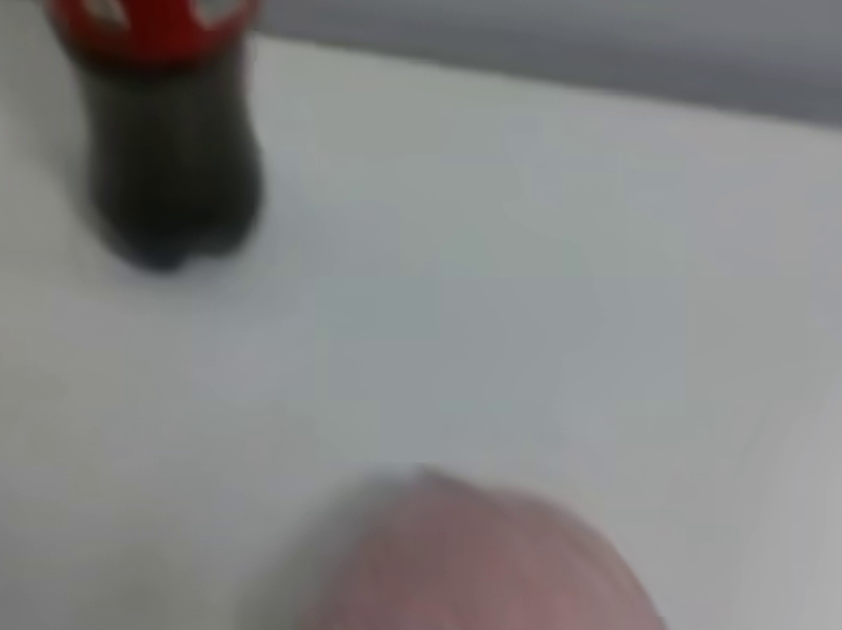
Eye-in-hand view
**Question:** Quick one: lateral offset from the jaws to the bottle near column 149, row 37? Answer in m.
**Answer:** The left/right gap between the gripper fingers and the bottle near column 149, row 37 measures 0.083 metres left.

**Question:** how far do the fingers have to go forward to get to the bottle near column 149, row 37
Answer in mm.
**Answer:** Ignoring sideways offset, the bottle near column 149, row 37 is ahead of the fingertips along the gripper's axis by 221 millimetres.

